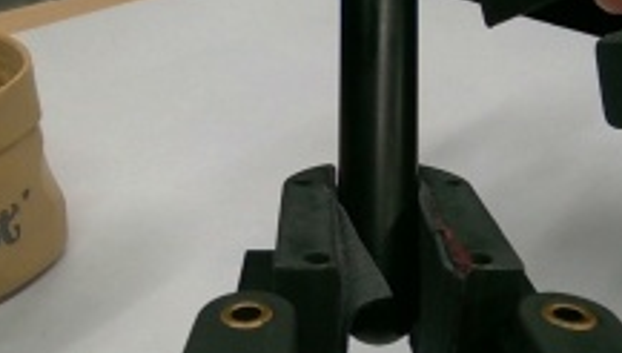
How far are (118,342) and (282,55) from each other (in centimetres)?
24.8

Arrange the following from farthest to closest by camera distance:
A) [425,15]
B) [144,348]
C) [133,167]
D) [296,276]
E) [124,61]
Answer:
[425,15]
[124,61]
[133,167]
[144,348]
[296,276]

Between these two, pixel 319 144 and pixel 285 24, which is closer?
pixel 319 144

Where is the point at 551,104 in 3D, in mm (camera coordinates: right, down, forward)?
(145, -43, 374)

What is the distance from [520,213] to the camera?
0.280 meters

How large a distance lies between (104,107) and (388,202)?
28.3 centimetres

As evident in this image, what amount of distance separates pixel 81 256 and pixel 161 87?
14.8 cm

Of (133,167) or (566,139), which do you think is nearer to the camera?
(133,167)

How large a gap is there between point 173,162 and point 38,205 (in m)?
0.092

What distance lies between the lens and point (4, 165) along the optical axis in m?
0.194

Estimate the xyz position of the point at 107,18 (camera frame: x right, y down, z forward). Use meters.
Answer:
(-0.145, -0.112, 0.446)

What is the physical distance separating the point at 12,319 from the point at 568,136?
0.944ft

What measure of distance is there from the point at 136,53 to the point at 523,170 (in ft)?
0.809

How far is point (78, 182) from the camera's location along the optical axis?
0.914 feet

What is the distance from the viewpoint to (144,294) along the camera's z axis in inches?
8.79

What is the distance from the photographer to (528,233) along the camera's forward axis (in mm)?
269

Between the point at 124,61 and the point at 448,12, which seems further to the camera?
the point at 448,12

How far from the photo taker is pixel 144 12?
458mm

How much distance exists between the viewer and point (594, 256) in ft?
0.849

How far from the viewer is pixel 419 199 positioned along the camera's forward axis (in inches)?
3.37

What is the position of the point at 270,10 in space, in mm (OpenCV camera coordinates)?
(-31, -127, 480)

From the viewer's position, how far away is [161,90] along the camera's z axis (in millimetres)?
359

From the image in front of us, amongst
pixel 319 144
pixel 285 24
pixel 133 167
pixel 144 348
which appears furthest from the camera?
pixel 285 24
